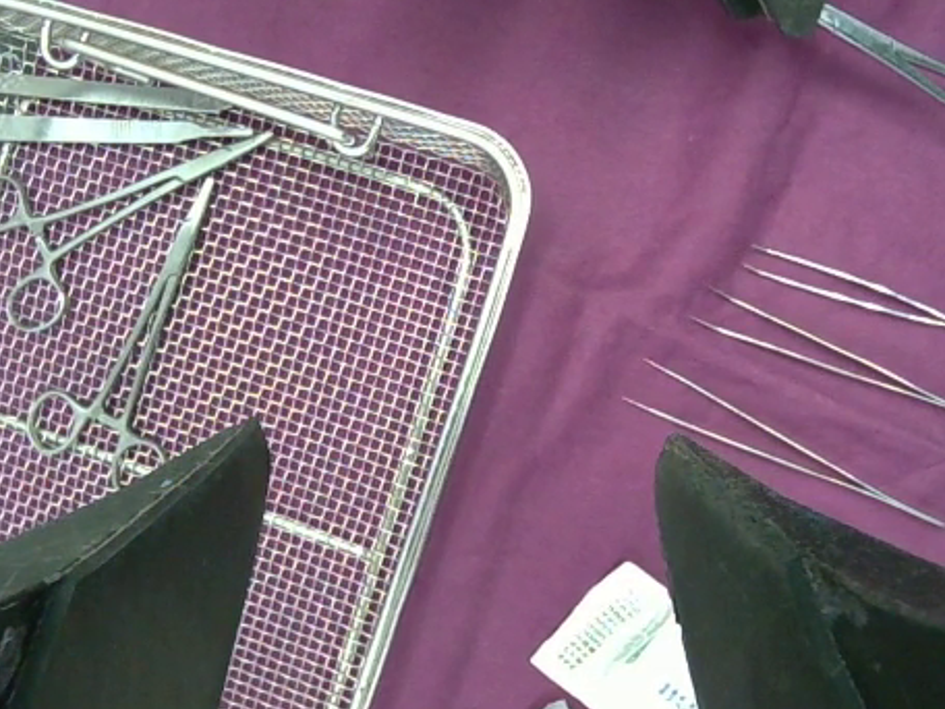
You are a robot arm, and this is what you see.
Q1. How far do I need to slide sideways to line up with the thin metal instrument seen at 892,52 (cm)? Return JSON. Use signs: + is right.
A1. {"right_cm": 16.1}

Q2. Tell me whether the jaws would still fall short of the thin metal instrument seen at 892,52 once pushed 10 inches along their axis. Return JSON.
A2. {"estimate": false}

